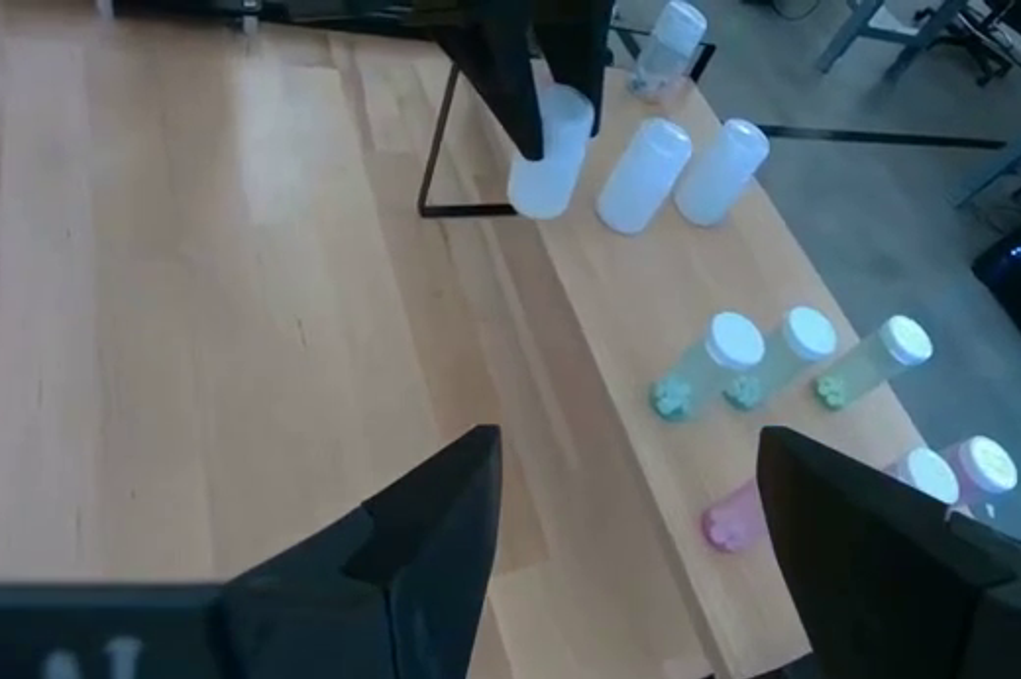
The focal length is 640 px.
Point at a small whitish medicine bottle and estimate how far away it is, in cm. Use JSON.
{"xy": [729, 350], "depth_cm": 27.0}
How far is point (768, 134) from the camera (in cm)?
253.6
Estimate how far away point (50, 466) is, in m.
0.336
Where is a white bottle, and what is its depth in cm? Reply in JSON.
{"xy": [654, 157], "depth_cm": 34.1}
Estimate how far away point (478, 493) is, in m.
0.090
